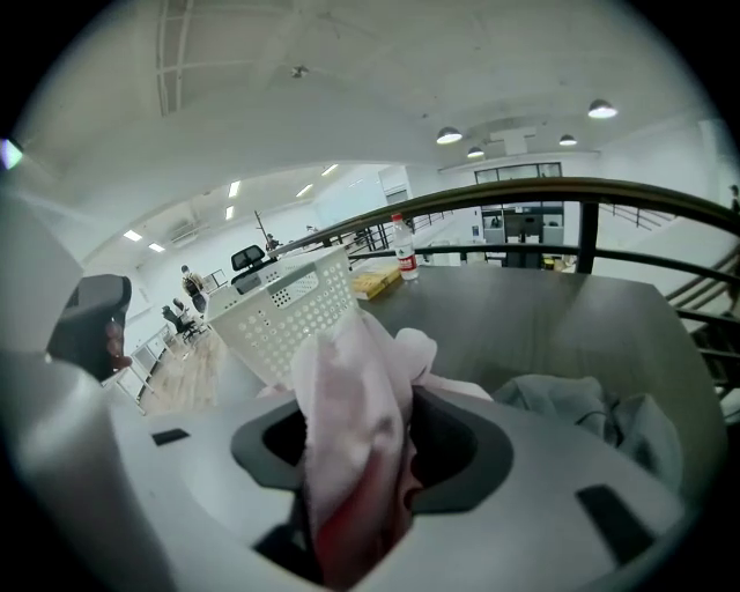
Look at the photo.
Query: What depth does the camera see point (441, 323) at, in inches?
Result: approximately 14.2 in
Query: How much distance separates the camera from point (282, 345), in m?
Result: approximately 0.241 m
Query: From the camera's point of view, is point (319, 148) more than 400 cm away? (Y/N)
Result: N
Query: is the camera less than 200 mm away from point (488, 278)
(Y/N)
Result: N
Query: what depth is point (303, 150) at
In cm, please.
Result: approximately 217.5 cm
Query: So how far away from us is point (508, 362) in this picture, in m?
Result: approximately 0.227 m
